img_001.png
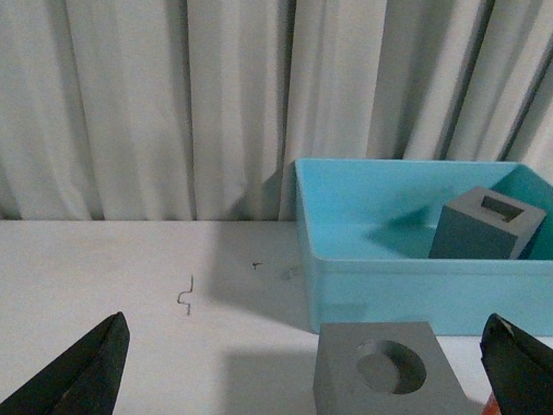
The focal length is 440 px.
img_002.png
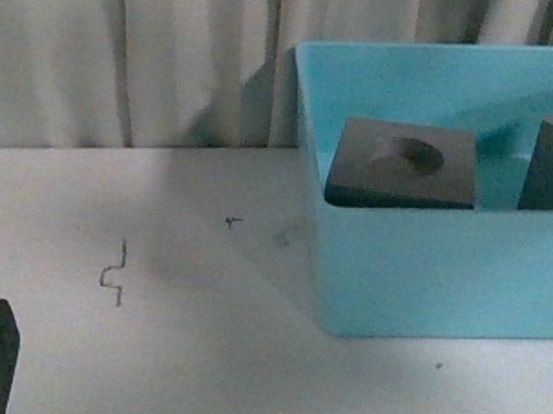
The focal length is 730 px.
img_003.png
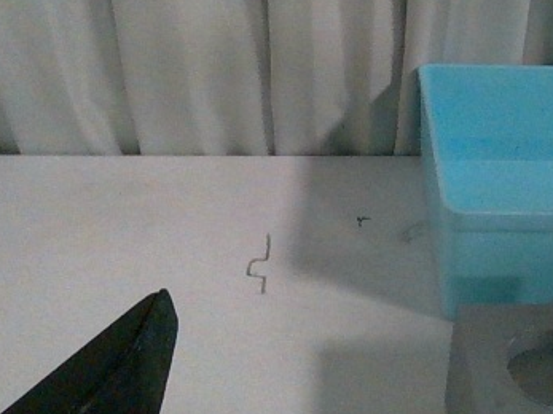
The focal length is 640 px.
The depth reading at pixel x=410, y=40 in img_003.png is 55.1cm.
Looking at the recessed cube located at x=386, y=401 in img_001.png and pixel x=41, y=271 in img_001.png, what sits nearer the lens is the recessed cube located at x=386, y=401 in img_001.png.
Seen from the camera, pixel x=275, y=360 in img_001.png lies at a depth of 41.8cm.
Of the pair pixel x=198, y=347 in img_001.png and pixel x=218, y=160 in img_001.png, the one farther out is pixel x=218, y=160 in img_001.png.
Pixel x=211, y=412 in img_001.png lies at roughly 36.6cm from the camera.
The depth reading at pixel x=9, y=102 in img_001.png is 51.5cm.
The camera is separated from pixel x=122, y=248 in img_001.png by 57.1cm.
